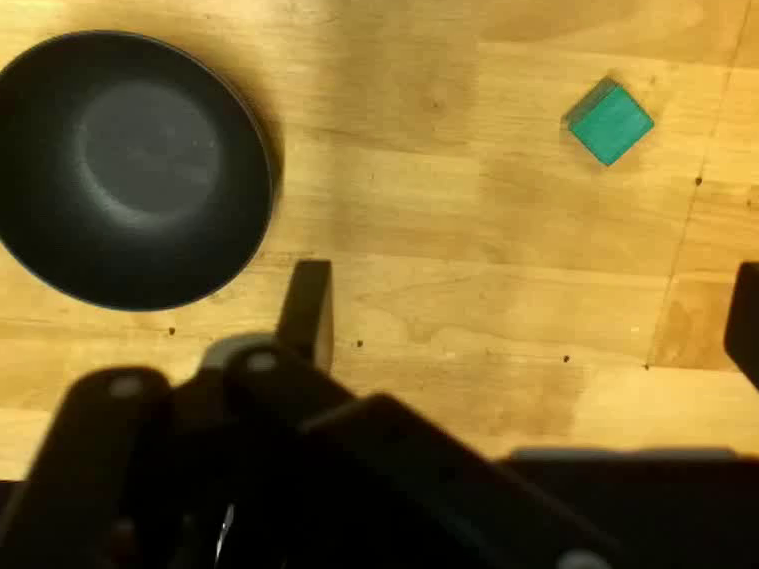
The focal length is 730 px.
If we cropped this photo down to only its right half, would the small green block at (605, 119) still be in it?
Yes.

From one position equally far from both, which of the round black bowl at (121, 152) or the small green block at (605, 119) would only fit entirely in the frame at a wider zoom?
The round black bowl.

